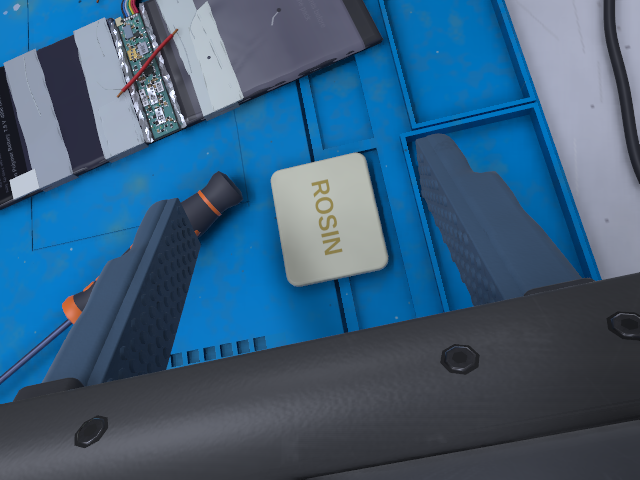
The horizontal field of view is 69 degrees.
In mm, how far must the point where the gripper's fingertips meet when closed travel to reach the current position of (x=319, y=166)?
58

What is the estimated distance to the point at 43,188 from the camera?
227 mm

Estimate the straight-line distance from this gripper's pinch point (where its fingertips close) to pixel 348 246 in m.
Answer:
0.051

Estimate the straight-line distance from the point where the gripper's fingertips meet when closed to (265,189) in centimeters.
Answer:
6.5

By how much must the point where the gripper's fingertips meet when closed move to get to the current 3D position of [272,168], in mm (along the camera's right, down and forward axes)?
(-16, -18, 64)

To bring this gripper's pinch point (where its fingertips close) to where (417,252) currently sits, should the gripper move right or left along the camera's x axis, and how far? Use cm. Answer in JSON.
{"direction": "right", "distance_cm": 4.7}

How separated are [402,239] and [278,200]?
0.057 m

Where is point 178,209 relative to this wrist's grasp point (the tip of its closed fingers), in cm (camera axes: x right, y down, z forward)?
(-3.8, 0.5, -0.6)

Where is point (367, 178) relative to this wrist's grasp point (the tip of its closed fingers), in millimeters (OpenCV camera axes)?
(27, -12, 51)

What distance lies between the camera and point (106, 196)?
225 mm

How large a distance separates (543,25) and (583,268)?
116 millimetres

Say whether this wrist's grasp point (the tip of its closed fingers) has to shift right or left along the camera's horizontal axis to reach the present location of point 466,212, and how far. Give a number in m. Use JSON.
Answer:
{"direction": "right", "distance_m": 0.039}

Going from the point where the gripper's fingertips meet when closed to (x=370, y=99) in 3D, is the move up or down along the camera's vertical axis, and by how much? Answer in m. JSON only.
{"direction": "up", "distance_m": 0.051}

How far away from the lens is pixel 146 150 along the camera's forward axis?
8.96 inches

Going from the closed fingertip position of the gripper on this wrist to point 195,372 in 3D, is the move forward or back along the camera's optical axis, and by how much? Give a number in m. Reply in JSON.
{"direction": "back", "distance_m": 0.084}

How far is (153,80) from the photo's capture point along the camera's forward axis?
0.233 metres

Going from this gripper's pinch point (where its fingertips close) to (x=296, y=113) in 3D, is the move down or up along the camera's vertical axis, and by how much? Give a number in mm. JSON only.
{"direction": "up", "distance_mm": 45}

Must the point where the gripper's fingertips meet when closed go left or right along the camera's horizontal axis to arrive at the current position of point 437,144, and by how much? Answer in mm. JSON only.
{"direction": "right", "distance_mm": 40}

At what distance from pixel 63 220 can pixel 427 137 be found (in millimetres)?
179

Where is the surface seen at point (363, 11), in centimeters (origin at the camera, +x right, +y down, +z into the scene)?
(2.1, -11.0, 22.4)
